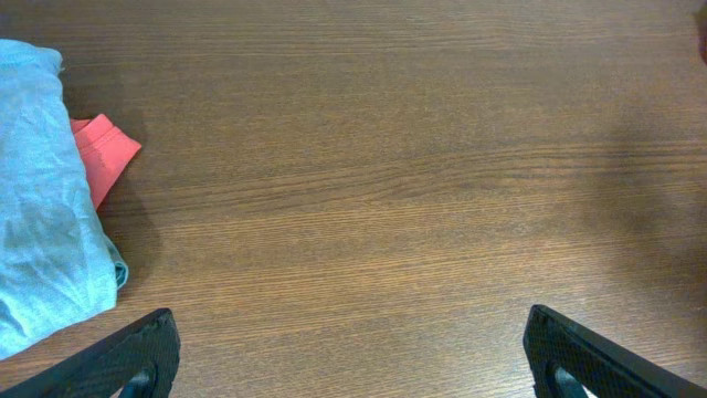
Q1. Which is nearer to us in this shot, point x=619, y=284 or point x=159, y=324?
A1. point x=159, y=324

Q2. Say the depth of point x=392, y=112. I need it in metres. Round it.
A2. 0.36 m

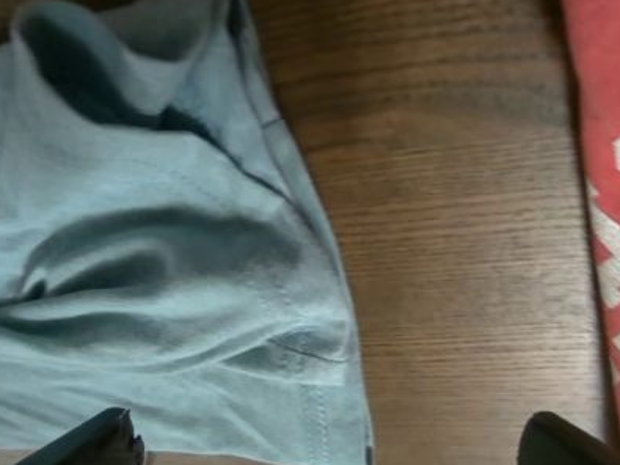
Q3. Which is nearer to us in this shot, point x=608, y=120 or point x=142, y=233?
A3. point x=608, y=120

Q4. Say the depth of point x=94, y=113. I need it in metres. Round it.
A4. 0.13 m

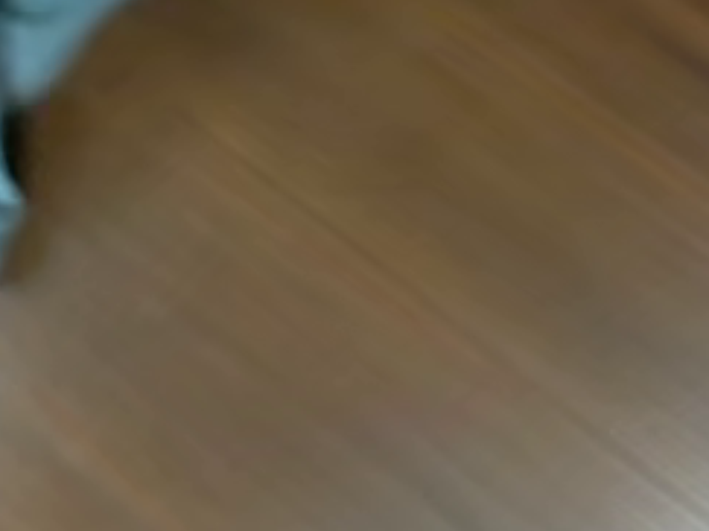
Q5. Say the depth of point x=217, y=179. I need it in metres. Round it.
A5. 0.22 m

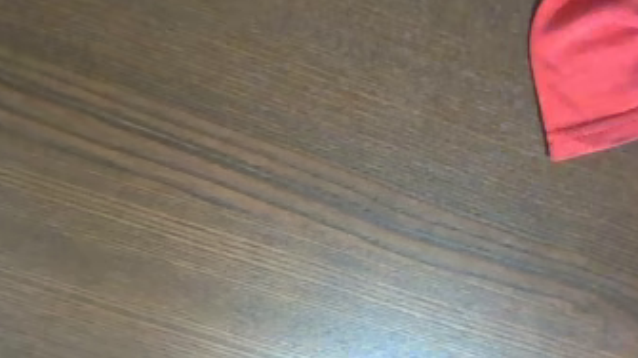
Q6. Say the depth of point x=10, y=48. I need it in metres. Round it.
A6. 0.27 m

